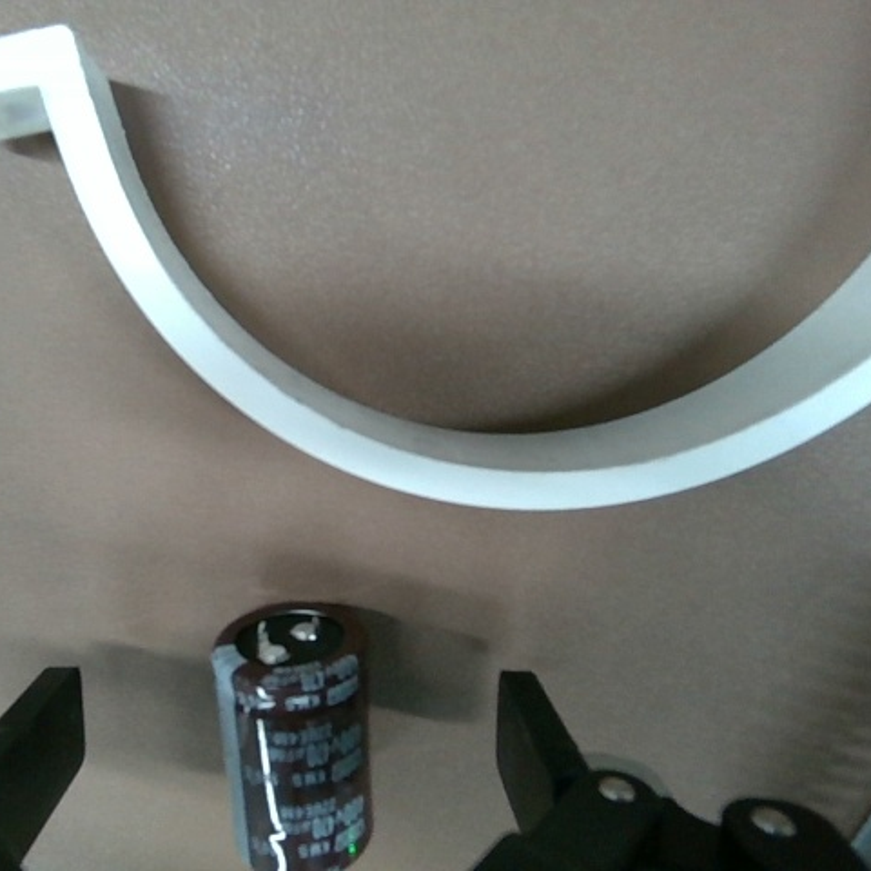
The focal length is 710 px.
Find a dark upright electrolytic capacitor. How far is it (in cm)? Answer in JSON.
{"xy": [293, 726], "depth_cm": 12.9}
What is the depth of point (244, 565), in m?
0.149
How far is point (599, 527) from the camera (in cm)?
14.3
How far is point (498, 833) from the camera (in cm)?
16.4
